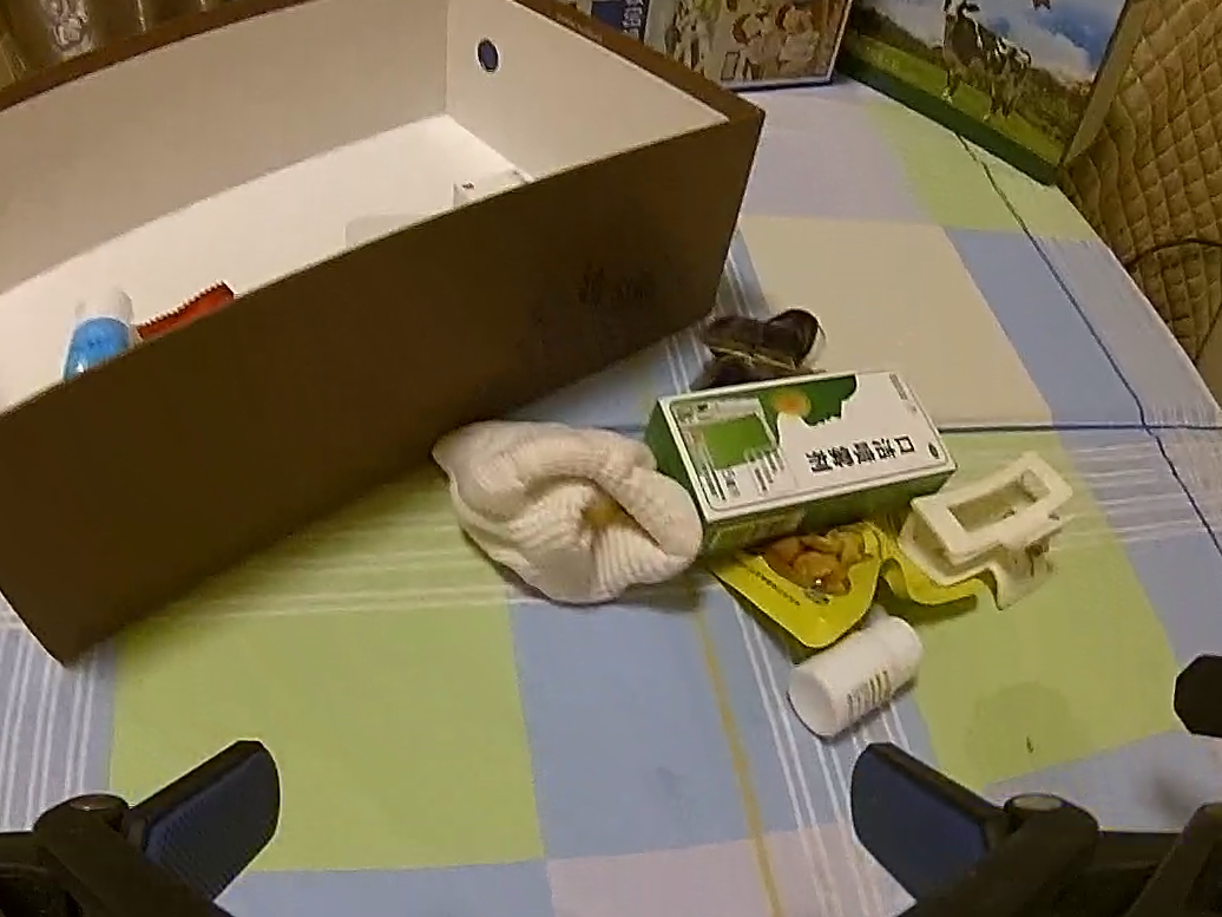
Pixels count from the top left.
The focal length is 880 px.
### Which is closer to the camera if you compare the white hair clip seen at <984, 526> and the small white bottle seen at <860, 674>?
the small white bottle

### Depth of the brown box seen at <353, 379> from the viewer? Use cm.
about 29.6 cm

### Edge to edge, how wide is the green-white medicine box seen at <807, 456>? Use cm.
about 6.3 cm

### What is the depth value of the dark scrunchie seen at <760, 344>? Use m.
about 0.360 m

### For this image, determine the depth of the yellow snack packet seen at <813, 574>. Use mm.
about 319 mm

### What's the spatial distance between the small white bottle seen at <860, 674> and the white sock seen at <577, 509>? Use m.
about 0.113 m

